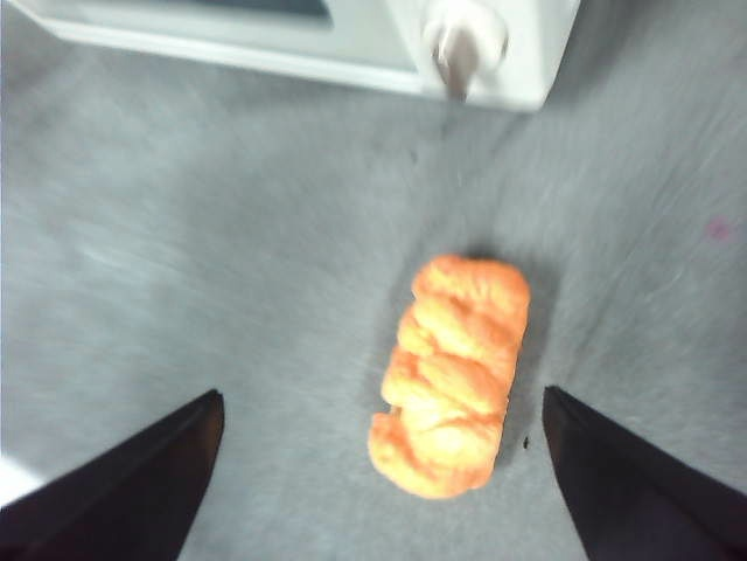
the bread loaf near (452, 372) lateral side ... Right
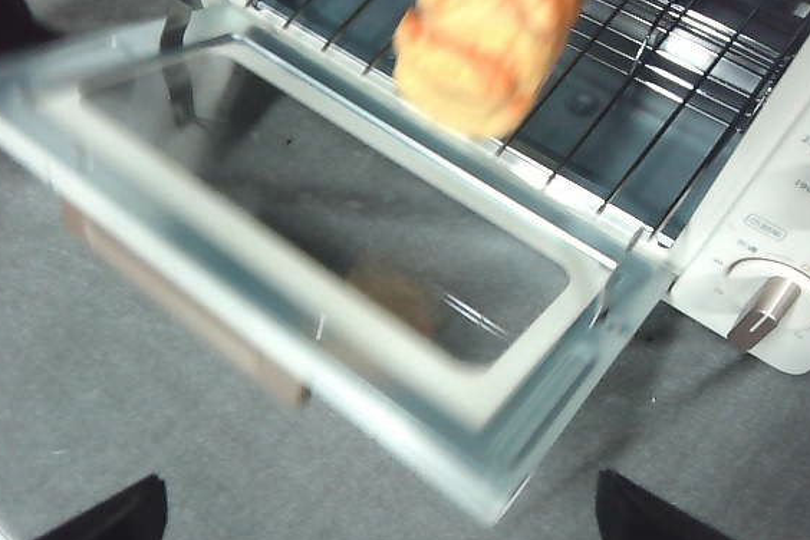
the bread lateral side ... Right
